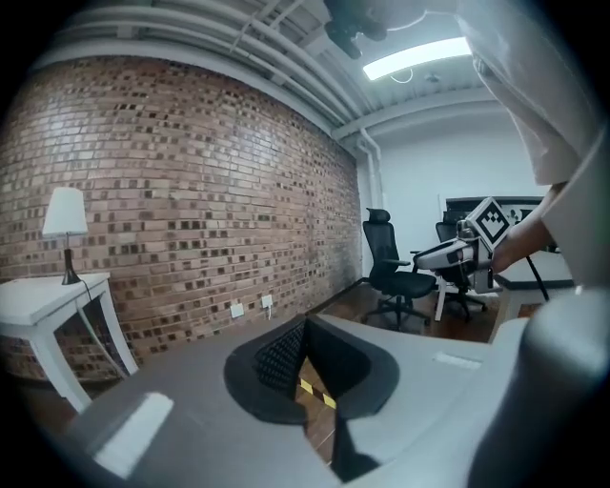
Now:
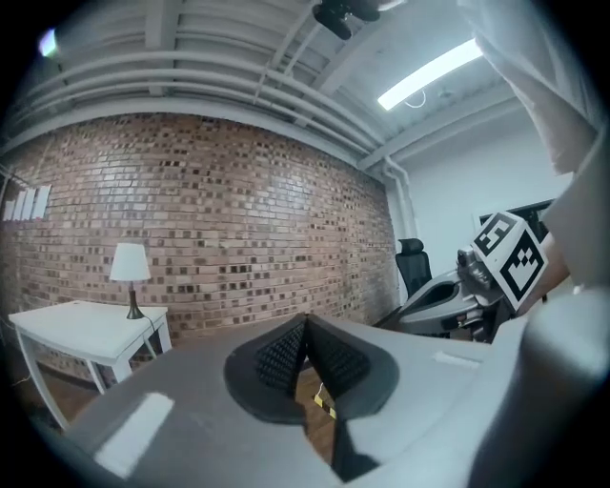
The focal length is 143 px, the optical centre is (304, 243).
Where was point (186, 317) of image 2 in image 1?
[131, 284]
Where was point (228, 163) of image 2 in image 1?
[190, 108]
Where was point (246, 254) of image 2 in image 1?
[200, 207]
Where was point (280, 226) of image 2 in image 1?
[242, 180]
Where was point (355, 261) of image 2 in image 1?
[321, 228]
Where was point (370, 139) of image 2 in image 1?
[347, 109]
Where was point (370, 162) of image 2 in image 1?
[344, 132]
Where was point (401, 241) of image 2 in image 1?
[369, 210]
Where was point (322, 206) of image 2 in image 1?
[291, 166]
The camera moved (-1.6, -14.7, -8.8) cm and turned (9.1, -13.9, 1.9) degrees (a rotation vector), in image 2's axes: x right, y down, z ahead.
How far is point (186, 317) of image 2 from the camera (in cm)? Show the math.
Match in image 1: (131, 284)
Lens distortion: too large to triangulate
Estimated depth ≈ 72.2 cm
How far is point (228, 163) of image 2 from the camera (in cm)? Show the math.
Match in image 1: (190, 108)
Lens distortion: too large to triangulate
Estimated depth ≈ 102.2 cm
